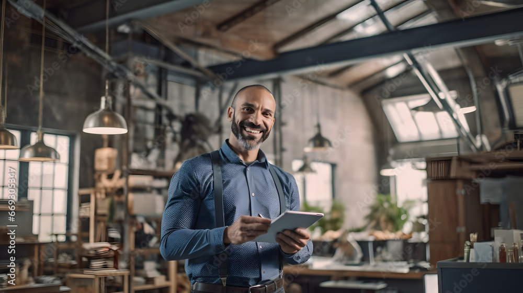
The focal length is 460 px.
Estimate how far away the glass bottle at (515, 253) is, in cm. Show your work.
Opposite edges: (514, 242), (516, 262)
Physical size ≈ 16.2 cm
Size in the image = √((516 - 514)² + (262 - 242)²) = 20 px
Depth = focal length × physical size / size in the image = 460 × 16.2 / 20 = 372.6 cm
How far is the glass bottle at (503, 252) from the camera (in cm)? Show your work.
Opposite edges: (502, 242), (503, 263)
Physical size ≈ 16.3 cm
Size in the image = √((503 - 502)² + (263 - 242)²) = 21 px
Depth = focal length × physical size / size in the image = 460 × 16.3 / 21 = 357.0 cm
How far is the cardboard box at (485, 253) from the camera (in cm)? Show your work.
Opposite edges: (474, 251), (497, 251)
Physical size ≈ 18.9 cm
Size in the image = 497 - 474 = 23 px
Depth = focal length × physical size / size in the image = 460 × 18.9 / 23 = 378.0 cm
